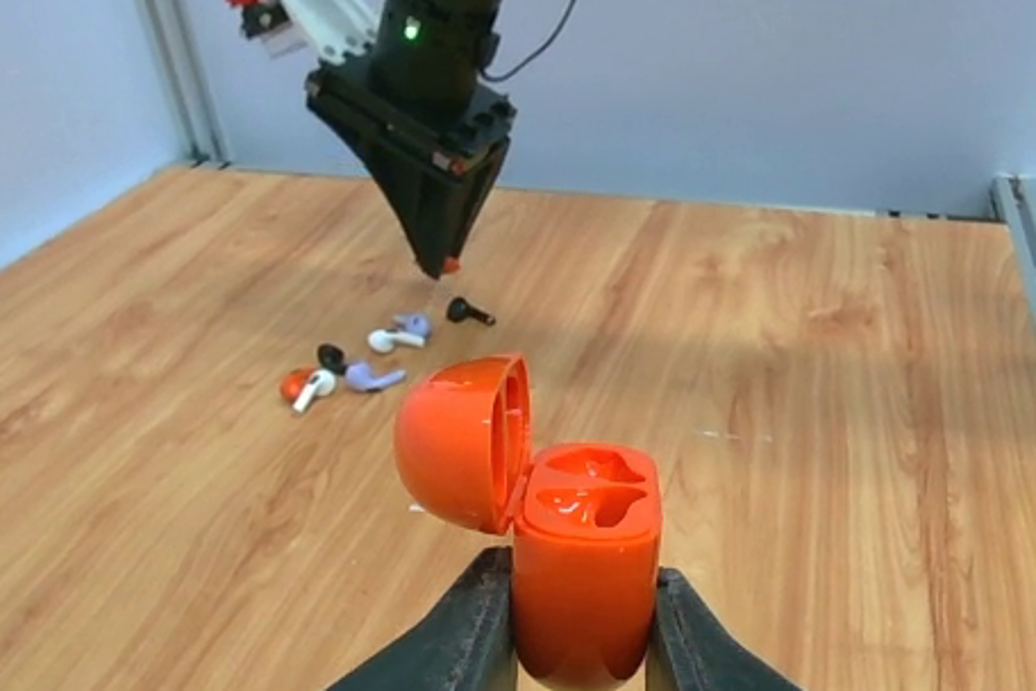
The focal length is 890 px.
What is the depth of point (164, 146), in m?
0.835
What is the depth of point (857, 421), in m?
0.468
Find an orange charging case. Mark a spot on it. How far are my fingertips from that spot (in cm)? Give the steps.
Where the fingertips would meet: at (582, 575), depth ≈ 14.9 cm
Orange charging case: at (580, 508), depth ≈ 12.3 cm
Forward = object depth - fingertip depth = 12.3 - 14.9 = -2.6 cm
Right of the fingertips ≈ 0.0 cm
Down from the fingertips ≈ -1.3 cm
Distance = sqrt(forward^2 + right^2 + down^2) = sqrt((-2.6)^2 + 0.0^2 + (-1.3)^2) = 2.9 cm
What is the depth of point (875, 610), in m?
0.366
